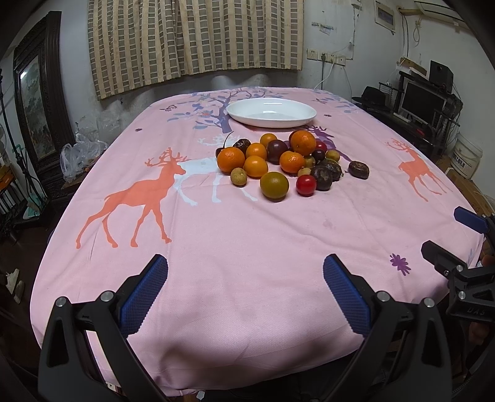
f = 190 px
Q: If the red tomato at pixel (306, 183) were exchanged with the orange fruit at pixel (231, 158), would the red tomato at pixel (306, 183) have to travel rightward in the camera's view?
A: No
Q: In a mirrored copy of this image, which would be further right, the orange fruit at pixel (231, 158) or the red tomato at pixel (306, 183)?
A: The orange fruit
